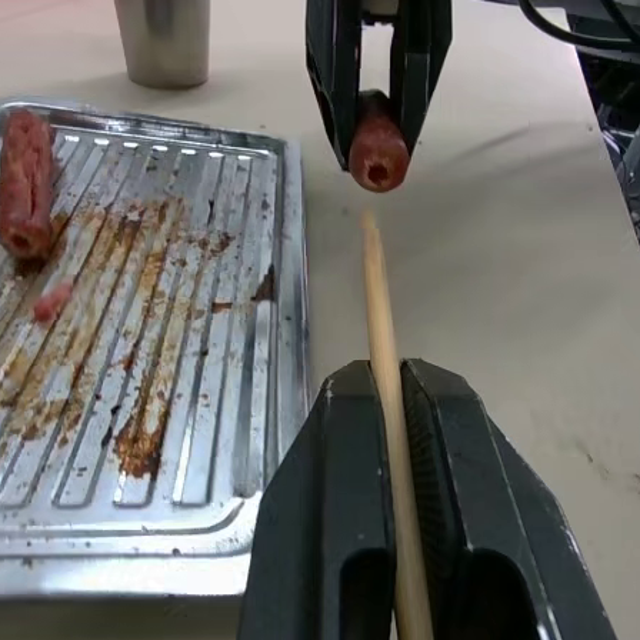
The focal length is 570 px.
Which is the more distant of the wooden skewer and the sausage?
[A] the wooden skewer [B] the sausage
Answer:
B
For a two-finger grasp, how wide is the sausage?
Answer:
1.6 cm
